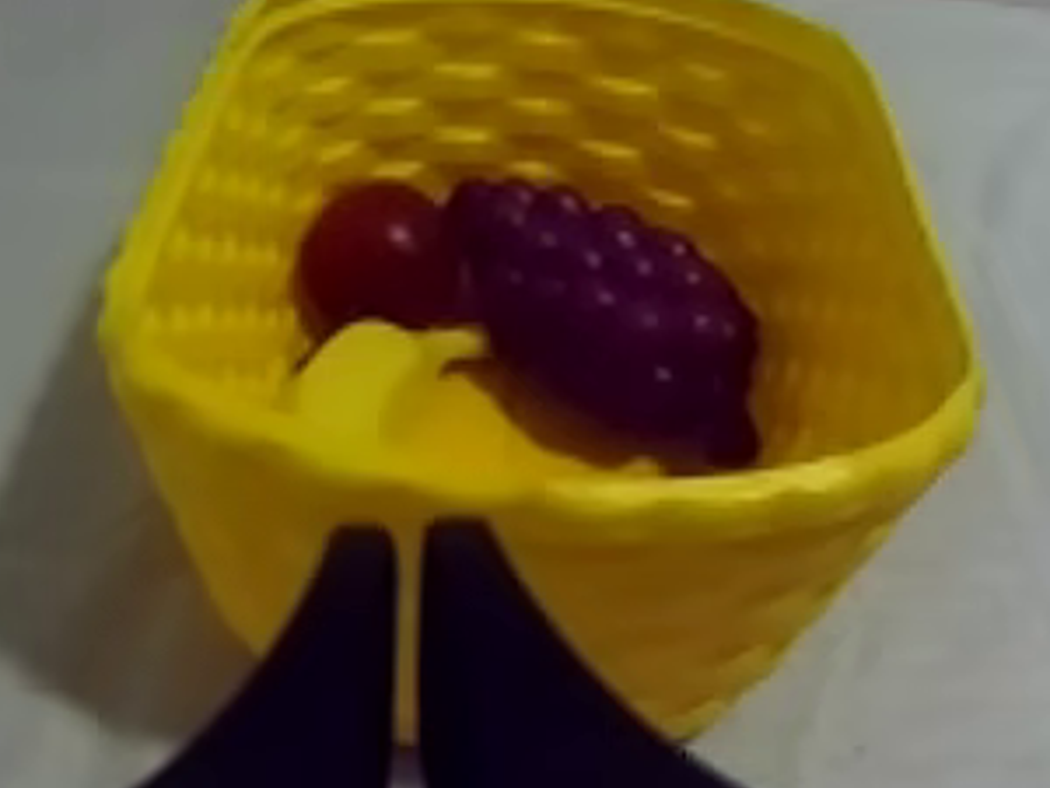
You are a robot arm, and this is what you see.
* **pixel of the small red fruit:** 379,243
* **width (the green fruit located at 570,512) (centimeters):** not visible
